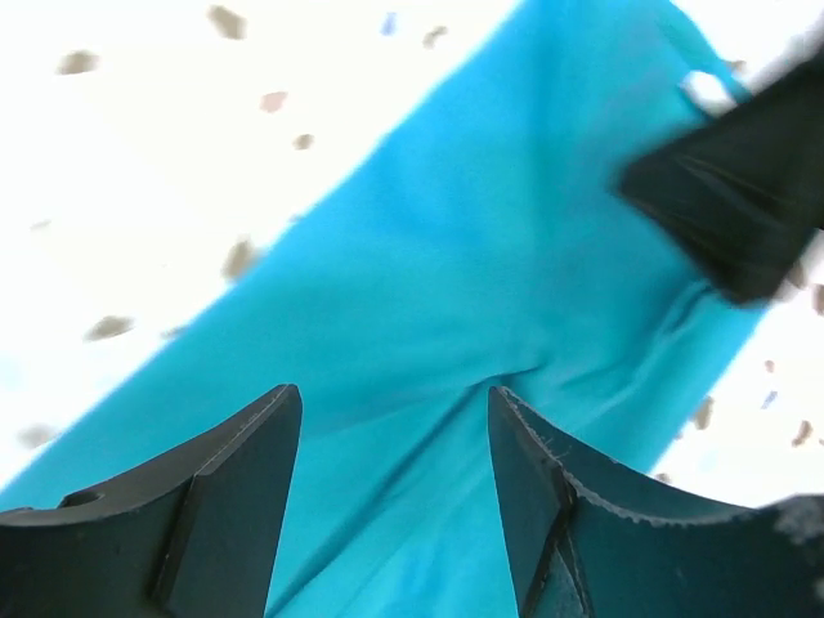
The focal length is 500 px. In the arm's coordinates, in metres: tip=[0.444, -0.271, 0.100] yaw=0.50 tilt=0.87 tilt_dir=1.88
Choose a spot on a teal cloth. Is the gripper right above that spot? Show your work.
Teal cloth: at (477, 260)
Where the gripper would land: (360, 368)
Gap right in the picture ≈ 0.053 m
Gap up in the picture ≈ 0.049 m
Picture right, in the arm's axes = (cos(yaw), sin(yaw)) = (cos(0.50), sin(0.50)) = (0.878, 0.479)
Picture up, in the arm's axes = (-sin(yaw), cos(yaw)) = (-0.479, 0.878)
Move = gap right × picture right + gap up × picture up = 0.053 × (0.878, 0.479) + 0.049 × (-0.479, 0.878) = (0.023, 0.068) m
Goal = tip + move = (0.444, -0.271) + (0.023, 0.068) = (0.467, -0.203) m
Length of the move = √(0.023² + 0.068²) = 0.072 m
Lined up (within 0.02 m)? 0.072 ≥ 0.02, so no
